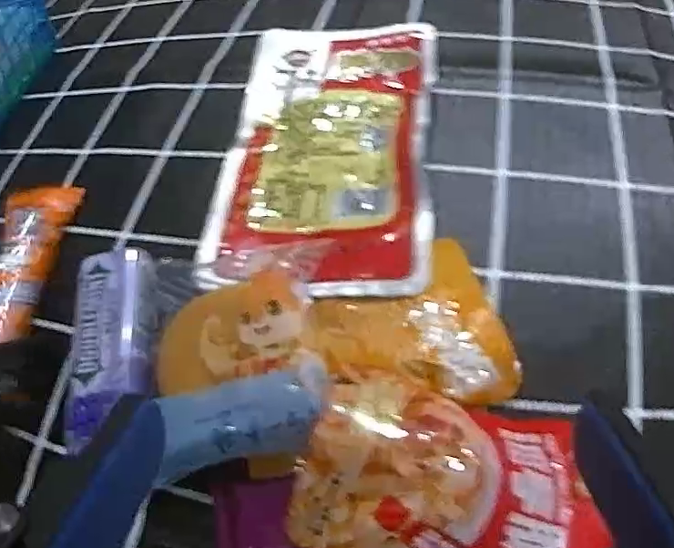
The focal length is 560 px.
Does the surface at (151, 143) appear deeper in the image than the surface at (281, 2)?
no
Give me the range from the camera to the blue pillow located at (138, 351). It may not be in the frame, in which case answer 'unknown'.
unknown
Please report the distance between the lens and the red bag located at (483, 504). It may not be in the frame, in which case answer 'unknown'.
14.2 centimetres
